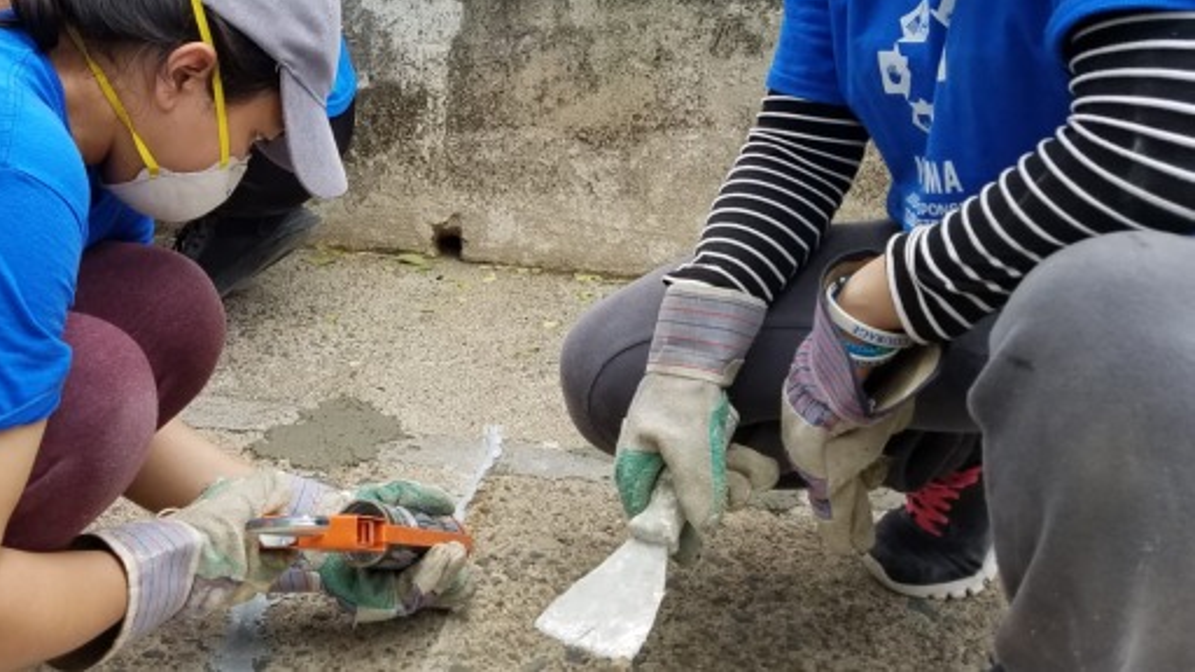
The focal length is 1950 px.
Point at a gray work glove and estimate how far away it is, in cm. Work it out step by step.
Location: (846, 425)
Edge pixels: (825, 297), (834, 551)
Size in the image = sqrt((834 - 825)^2 + (551 - 297)^2) = 254 px
Actual size ≈ 18.5 cm
Depth = focal length * actual size / size in the image = 1950 * 18.5 / 254 = 142.0 cm
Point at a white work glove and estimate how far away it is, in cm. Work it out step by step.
Location: (692, 409)
Edge pixels: (692, 528), (706, 285)
Size in the image = sqrt((706 - 692)^2 + (528 - 285)^2) = 243 px
Actual size ≈ 18.4 cm
Depth = focal length * actual size / size in the image = 1950 * 18.4 / 243 = 147.7 cm
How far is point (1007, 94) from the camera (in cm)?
134.9
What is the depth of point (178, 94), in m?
1.334
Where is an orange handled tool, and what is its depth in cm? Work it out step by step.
Location: (358, 537)
Edge pixels: (248, 530), (472, 542)
Size in the image = sqrt((472 - 248)^2 + (542 - 530)^2) = 224 px
Actual size ≈ 17.1 cm
Depth = focal length * actual size / size in the image = 1950 * 17.1 / 224 = 148.9 cm
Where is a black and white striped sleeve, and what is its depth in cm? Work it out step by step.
Location: (778, 197)
Edge pixels: (720, 285), (836, 106)
Size in the image = sqrt((836 - 720)^2 + (285 - 106)^2) = 213 px
Actual size ≈ 17.3 cm
Depth = focal length * actual size / size in the image = 1950 * 17.3 / 213 = 158.4 cm
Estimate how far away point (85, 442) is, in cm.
133.8
